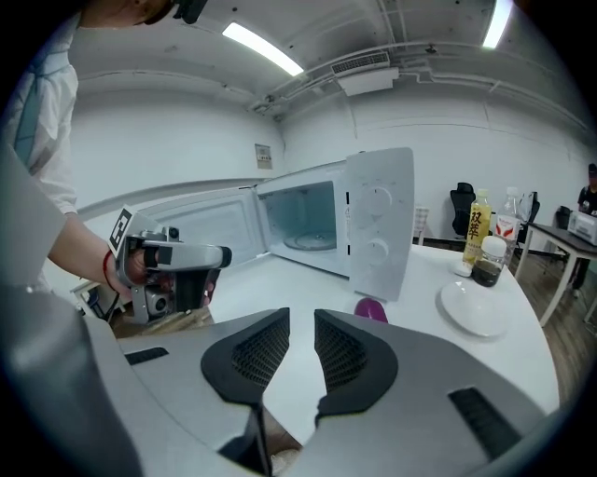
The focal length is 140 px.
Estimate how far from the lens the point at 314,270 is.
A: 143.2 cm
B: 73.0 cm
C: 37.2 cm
C
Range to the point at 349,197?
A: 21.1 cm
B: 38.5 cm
A
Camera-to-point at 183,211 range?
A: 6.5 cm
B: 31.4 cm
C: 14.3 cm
B
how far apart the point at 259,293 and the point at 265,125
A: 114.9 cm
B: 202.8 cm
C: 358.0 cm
C
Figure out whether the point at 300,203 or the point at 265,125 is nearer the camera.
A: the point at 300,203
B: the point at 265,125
A
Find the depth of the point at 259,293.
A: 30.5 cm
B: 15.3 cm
A
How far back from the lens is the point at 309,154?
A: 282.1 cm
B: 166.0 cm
A
